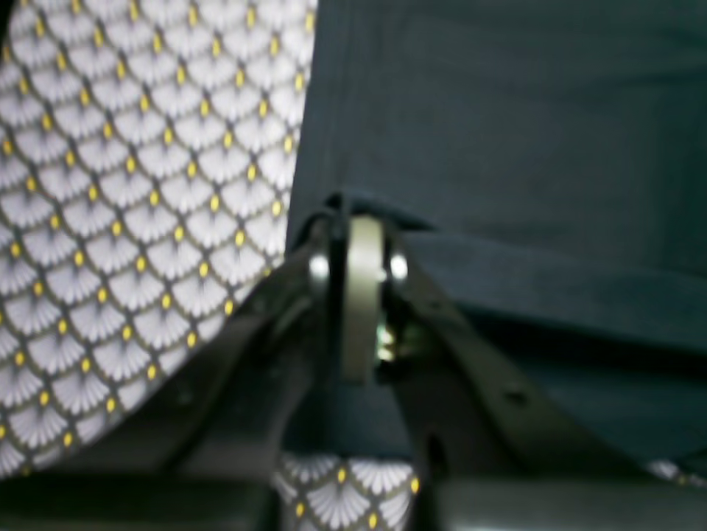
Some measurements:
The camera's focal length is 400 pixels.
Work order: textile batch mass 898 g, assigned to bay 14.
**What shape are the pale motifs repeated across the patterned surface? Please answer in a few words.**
Fan-like scallops

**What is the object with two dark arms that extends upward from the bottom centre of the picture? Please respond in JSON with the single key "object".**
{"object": "gripper"}

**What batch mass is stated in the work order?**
The stated batch mass is 898 g.

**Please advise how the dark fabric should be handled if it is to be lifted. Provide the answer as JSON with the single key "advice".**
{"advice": "Pinch a raised fold or an edge gently and lift slowly, so that the fabric neither slips nor snags."}

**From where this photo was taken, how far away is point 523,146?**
24.6 centimeters

